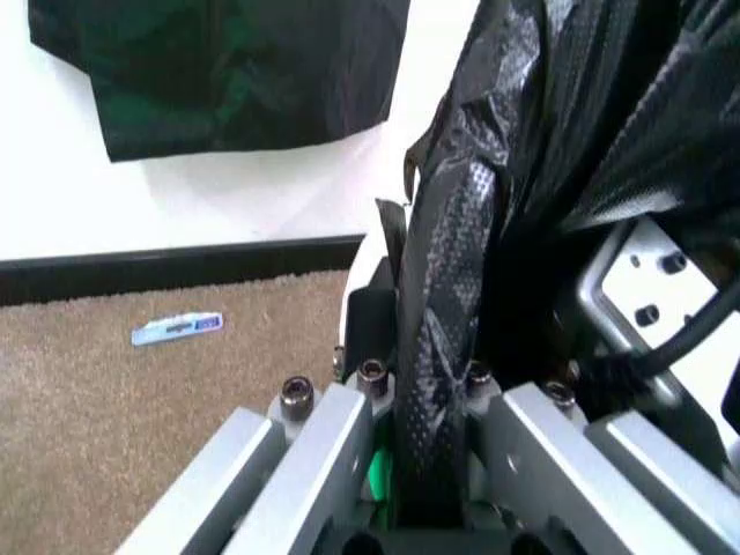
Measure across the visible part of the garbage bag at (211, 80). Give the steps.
True size ≈ 28.5 cm
Edge pixels: (91, 80), (394, 80)
Size in pixels = 394 - 91 = 303 px
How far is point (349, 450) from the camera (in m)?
0.079
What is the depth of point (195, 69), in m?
0.295
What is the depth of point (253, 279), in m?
0.544
